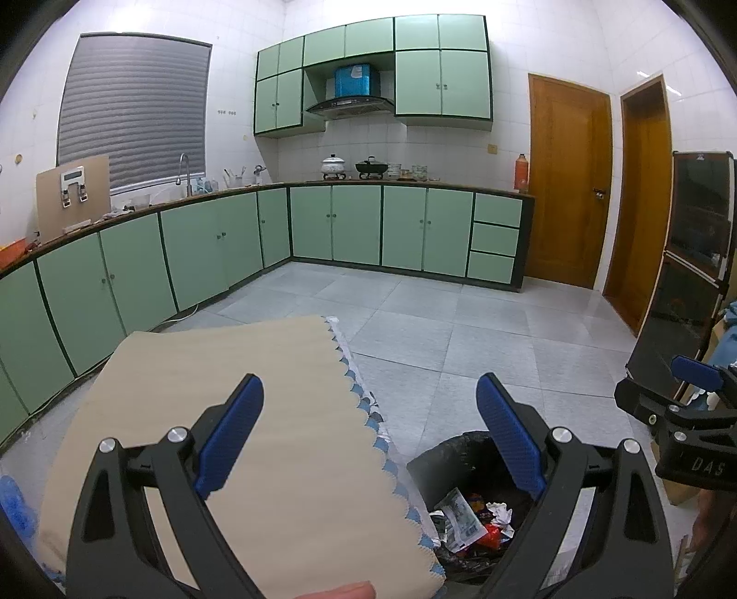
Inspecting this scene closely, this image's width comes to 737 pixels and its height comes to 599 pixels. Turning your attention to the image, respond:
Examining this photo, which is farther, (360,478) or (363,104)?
(363,104)

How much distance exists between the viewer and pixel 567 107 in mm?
1701

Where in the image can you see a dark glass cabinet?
(691, 277)

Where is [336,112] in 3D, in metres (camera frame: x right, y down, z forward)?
(-0.344, -1.838, 2.294)

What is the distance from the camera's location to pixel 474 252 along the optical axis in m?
2.09

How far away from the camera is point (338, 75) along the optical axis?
2.07 m

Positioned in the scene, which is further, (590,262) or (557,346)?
(590,262)

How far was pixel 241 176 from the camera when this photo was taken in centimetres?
248.1

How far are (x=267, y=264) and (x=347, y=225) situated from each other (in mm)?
796

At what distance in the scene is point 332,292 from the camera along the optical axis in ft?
6.70

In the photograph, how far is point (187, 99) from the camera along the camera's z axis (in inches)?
61.80

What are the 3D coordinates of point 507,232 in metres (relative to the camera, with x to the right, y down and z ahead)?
(1.028, -0.527, 1.931)

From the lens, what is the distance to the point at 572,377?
1.13 metres

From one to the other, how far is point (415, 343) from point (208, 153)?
2.41 m

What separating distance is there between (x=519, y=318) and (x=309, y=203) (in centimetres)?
200.0

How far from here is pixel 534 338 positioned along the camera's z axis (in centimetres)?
147.1

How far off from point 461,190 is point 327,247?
4.263 ft

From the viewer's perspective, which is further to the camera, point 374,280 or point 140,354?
point 374,280

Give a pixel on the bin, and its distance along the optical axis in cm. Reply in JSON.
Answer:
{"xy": [465, 502], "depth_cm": 48.9}

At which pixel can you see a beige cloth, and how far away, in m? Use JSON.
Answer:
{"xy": [299, 430], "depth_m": 0.349}
